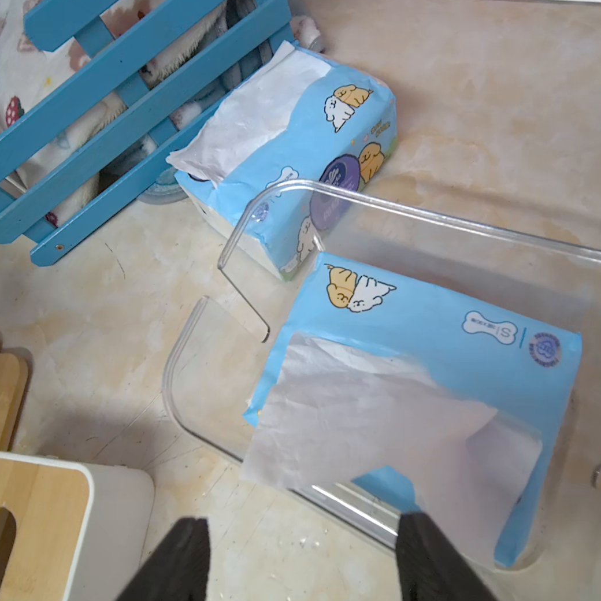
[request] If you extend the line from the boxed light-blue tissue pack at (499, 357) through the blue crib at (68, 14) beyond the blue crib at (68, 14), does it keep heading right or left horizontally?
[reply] left
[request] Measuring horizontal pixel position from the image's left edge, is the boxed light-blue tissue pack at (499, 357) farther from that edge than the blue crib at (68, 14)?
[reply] yes
